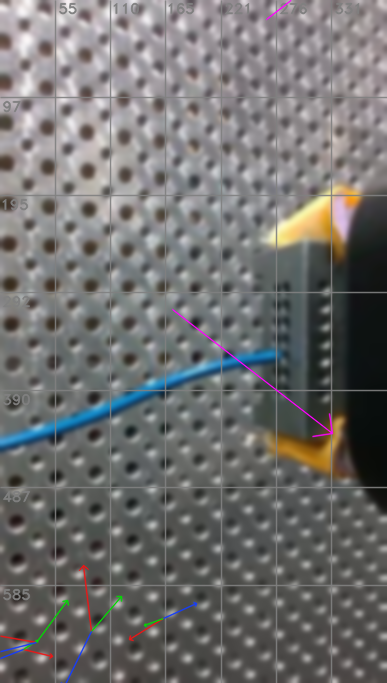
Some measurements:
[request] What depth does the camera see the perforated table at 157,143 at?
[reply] around 12.3 in
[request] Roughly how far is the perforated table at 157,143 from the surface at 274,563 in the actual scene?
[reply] around 10.2 in
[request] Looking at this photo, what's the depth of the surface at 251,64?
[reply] around 12.9 in
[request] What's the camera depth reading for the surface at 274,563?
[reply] around 13.3 in
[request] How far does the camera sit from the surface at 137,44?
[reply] around 12.0 in
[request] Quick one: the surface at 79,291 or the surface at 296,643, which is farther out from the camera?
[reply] the surface at 296,643
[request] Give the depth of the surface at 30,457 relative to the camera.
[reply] around 11.2 in
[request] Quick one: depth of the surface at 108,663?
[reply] around 11.8 in
